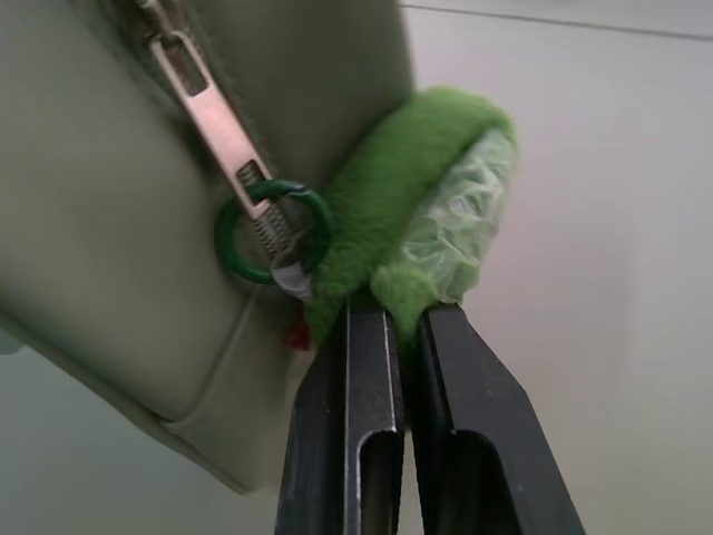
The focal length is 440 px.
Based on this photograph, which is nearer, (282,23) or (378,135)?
(282,23)

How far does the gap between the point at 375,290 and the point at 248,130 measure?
0.122 ft

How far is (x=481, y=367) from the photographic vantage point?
2.57 inches

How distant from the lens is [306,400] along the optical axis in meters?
0.06

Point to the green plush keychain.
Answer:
(406,219)

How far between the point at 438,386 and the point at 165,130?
5.7cm

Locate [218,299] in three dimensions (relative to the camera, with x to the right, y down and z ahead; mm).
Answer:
(-25, 6, 83)

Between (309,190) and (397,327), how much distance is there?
3.3 centimetres

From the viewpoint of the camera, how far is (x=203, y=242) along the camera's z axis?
0.258 ft

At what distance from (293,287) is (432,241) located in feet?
0.09

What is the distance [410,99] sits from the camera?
0.10 meters

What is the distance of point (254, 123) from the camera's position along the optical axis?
0.08 meters

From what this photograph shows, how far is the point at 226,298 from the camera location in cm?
8.5

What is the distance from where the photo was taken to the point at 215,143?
0.07m

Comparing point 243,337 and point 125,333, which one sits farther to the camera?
point 243,337

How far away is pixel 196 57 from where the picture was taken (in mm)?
68

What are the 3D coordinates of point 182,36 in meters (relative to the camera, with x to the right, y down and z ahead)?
(-0.026, -0.034, 0.066)
